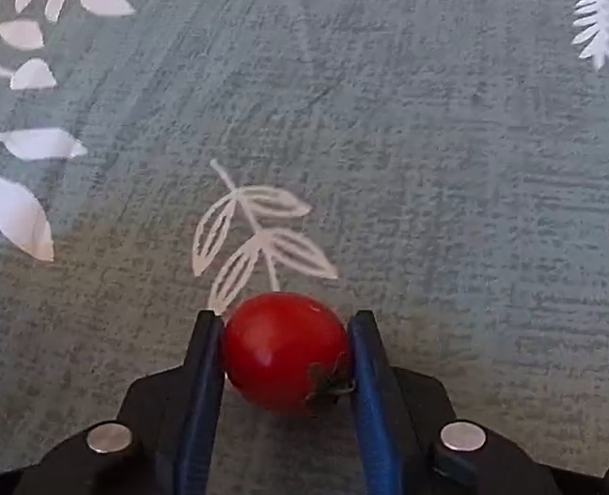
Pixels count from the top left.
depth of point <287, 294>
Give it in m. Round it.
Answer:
Roughly 0.12m from the viewpoint.
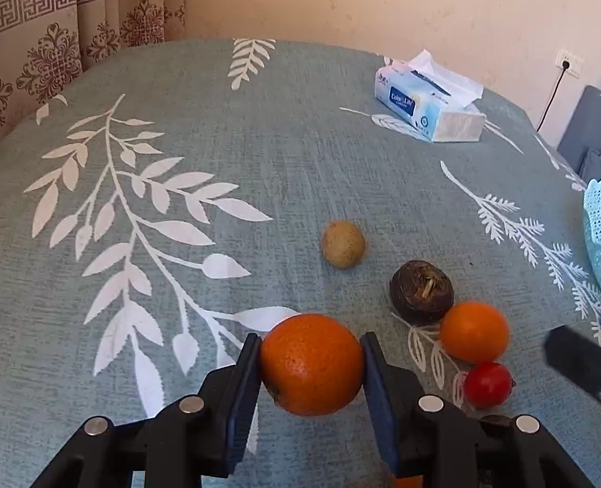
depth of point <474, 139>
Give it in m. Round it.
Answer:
Roughly 0.36m from the viewpoint.
